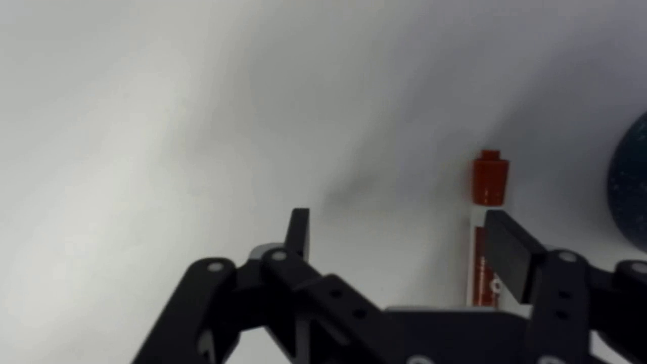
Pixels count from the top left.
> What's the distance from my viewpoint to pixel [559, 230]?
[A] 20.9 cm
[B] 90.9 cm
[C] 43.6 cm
A
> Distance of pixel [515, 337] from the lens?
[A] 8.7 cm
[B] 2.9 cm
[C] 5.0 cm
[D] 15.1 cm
A
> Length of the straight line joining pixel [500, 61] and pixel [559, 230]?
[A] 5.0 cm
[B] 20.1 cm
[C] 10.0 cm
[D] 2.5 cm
C
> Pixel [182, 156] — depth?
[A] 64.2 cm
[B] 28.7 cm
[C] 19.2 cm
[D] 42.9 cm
C
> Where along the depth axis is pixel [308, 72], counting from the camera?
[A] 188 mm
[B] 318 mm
A
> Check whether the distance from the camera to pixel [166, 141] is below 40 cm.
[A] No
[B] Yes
B
